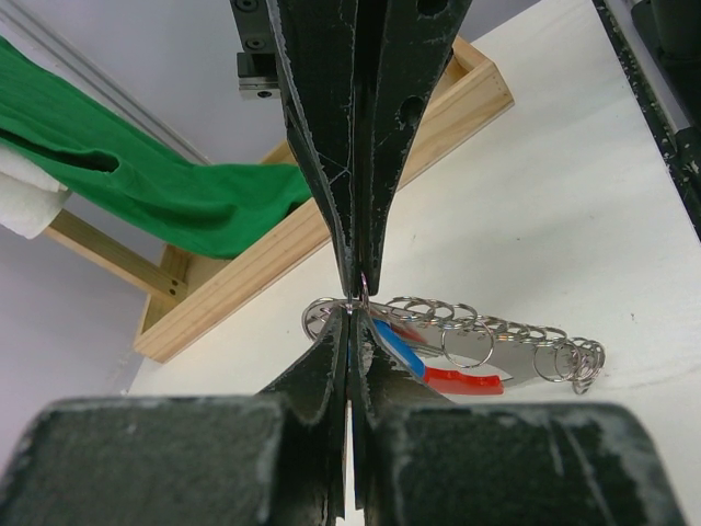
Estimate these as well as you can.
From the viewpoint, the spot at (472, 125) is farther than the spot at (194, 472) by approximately 0.413 m.
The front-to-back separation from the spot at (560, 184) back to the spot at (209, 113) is 0.446 m.
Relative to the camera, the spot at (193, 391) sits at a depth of 0.512 m.
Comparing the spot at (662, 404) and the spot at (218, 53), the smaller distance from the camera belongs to the spot at (662, 404).
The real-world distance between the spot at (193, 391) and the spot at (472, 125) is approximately 0.441 m.
